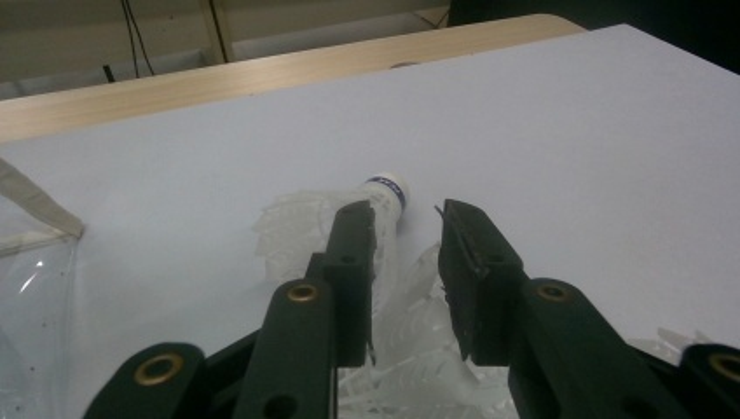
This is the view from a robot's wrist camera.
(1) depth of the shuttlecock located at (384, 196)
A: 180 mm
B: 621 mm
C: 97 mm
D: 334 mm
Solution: A
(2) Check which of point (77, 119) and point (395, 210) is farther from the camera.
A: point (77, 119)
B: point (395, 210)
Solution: A
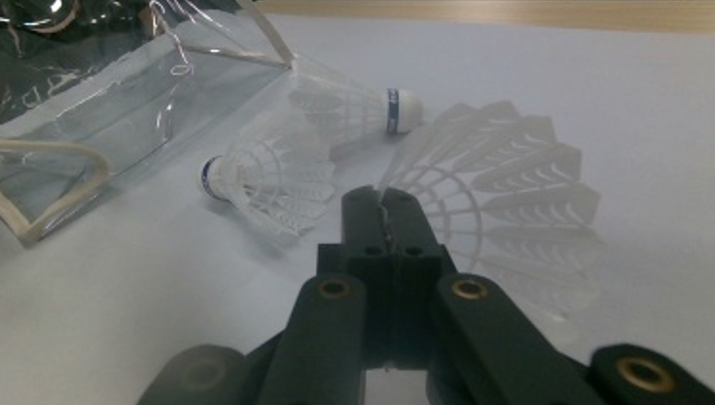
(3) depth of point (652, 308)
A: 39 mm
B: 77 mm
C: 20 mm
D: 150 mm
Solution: D
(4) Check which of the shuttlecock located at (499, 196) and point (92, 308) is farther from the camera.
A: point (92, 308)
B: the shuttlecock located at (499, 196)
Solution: A
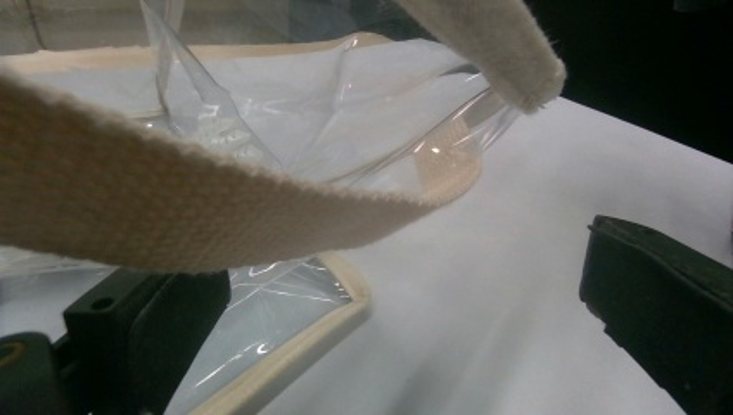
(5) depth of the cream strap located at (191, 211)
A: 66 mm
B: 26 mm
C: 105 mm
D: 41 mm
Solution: D
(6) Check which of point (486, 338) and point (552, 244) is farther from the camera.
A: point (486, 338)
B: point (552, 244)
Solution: B
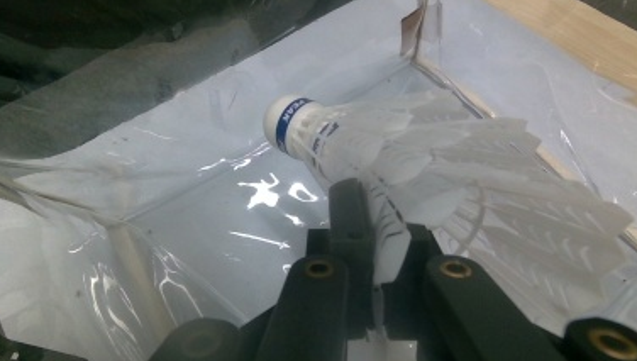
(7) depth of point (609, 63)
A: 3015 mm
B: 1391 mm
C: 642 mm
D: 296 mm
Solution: D
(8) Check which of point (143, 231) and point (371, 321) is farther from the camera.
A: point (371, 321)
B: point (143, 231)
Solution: B
